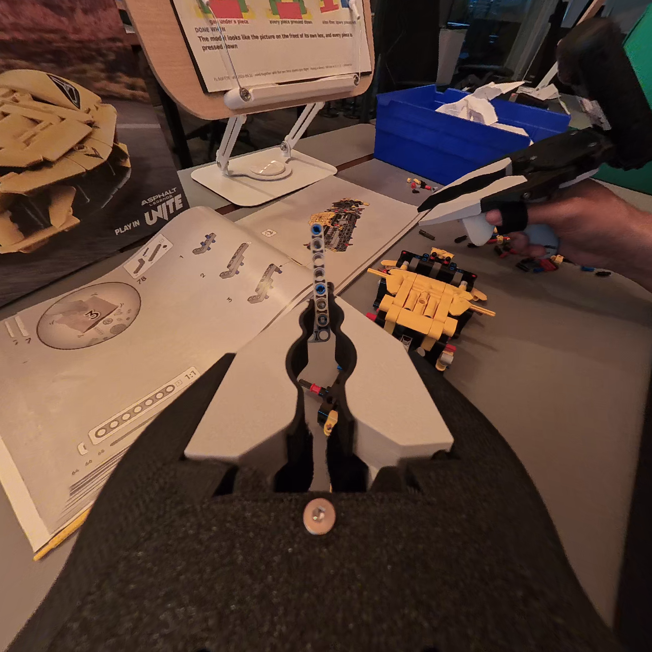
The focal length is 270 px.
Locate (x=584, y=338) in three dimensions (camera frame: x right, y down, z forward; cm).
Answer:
(26.8, 1.2, 28.3)

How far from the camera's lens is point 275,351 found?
0.096 metres

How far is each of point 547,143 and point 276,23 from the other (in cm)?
33.0

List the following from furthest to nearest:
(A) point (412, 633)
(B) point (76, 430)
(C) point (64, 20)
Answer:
(C) point (64, 20), (B) point (76, 430), (A) point (412, 633)

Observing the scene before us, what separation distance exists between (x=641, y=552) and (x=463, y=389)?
12.8 centimetres

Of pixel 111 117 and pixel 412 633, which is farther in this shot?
pixel 111 117

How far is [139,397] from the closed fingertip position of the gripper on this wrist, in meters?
0.172

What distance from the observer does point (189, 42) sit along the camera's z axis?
27.1 cm

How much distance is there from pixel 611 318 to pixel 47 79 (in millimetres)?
585

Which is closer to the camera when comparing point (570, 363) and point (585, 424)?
point (585, 424)

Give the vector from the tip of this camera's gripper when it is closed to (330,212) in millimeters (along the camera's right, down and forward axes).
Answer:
(7, -158, 262)

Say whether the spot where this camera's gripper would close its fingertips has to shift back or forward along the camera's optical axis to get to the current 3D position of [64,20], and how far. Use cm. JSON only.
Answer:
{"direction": "forward", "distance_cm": 6.7}

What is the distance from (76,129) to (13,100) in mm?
40

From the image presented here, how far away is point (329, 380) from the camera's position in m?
0.234

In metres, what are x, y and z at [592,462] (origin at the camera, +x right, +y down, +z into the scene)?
(0.198, 0.102, 0.203)

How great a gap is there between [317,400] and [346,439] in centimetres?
14.8

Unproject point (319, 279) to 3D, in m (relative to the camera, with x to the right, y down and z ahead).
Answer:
(-0.003, -0.024, 0.143)

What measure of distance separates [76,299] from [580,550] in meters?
0.449

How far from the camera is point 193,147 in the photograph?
2.186m

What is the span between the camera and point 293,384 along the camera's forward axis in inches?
3.29

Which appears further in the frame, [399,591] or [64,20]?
[64,20]

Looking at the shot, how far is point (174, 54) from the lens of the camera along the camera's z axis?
0.880 feet

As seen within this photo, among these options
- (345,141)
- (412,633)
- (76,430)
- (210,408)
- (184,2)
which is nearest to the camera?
(412,633)

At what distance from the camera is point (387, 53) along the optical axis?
105.8 cm

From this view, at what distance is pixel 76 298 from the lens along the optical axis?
273 mm

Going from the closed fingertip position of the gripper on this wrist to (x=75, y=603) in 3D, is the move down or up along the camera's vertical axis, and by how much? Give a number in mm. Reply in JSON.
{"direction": "down", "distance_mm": 58}

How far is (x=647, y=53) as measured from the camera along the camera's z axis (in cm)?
85.6
